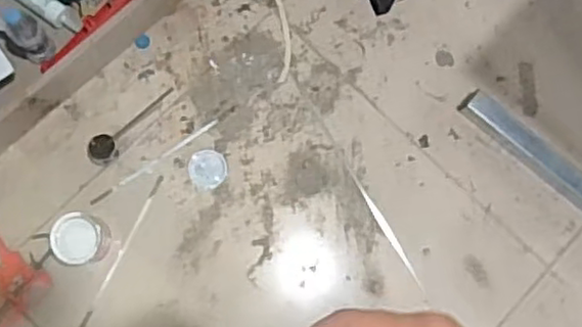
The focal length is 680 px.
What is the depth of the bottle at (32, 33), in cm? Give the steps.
Opposite edges: (3, 13), (50, 57)
Physical size ≈ 12.9 cm
Size in the image = √((50 - 3)² + (57 - 13)²) = 64 px
Depth = focal length × physical size / size in the image = 680 × 12.9 / 64 = 137.1 cm
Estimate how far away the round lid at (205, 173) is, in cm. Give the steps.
Opposite edges: (207, 149), (207, 191)
Physical size ≈ 8.9 cm
Size in the image = 191 - 149 = 42 px
Depth = focal length × physical size / size in the image = 680 × 8.9 / 42 = 144.1 cm
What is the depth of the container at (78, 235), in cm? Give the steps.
Opposite edges: (47, 239), (110, 239)
Physical size ≈ 12.5 cm
Size in the image = 110 - 47 = 63 px
Depth = focal length × physical size / size in the image = 680 × 12.5 / 63 = 134.9 cm
